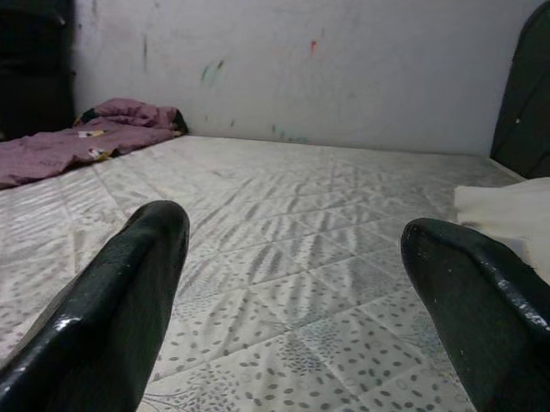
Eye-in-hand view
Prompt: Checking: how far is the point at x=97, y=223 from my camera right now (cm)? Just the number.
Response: 64.5

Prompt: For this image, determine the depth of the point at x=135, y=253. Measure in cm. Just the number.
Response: 7.0

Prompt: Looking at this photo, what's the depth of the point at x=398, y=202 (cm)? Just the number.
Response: 81.8

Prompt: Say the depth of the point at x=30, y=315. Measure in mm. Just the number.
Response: 397

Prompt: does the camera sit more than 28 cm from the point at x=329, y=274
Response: Yes

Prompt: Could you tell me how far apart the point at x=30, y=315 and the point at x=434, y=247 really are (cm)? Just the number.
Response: 46.1

